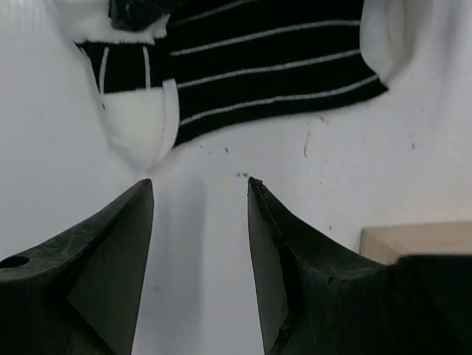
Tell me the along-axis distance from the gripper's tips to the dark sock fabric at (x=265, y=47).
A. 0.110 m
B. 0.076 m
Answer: B.
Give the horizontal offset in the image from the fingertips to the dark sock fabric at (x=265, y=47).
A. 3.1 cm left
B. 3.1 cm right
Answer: B.
